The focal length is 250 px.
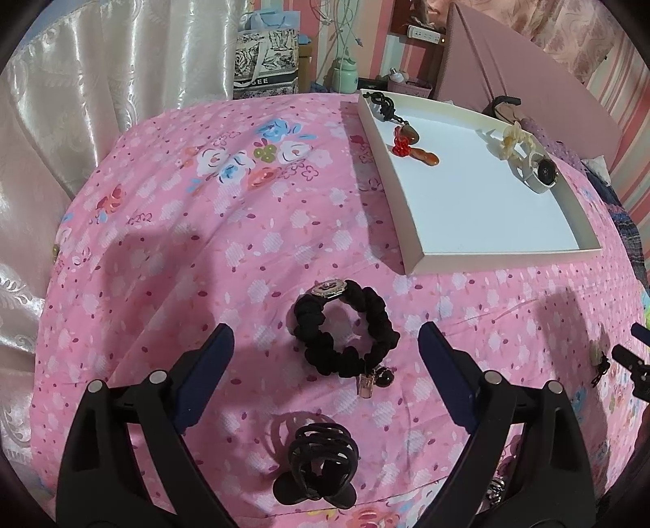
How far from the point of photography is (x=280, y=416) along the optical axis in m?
0.13

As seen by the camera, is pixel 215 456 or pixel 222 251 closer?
pixel 215 456

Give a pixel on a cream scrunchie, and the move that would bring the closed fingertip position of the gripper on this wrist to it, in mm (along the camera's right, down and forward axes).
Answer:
[514, 140], offset (272, -205, 121)

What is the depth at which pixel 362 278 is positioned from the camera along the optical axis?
17.8 cm

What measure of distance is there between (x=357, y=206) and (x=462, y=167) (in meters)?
0.15

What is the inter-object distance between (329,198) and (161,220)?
0.478 ft

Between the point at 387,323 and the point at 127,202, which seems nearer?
the point at 387,323

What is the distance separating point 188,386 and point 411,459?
0.474 ft

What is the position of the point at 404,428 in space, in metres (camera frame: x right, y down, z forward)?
(0.052, 0.109, 0.129)

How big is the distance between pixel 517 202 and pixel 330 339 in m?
0.28

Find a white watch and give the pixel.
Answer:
(538, 173)

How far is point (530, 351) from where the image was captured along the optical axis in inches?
6.08

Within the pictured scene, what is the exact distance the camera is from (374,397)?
0.14 m

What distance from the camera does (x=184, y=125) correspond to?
25.6 cm

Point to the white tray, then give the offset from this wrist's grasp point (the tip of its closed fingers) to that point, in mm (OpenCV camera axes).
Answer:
(410, 248), offset (61, -43, 39)

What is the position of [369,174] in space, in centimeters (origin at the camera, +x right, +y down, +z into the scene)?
(4.4, -8.2, 22.9)

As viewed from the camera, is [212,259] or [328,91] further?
[328,91]

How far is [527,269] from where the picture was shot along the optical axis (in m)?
0.19

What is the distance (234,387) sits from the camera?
0.13 meters

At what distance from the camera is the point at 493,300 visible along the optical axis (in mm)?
177

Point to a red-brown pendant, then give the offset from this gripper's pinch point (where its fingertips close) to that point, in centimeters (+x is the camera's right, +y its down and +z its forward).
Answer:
(410,146), offset (9.5, -15.9, 11.4)
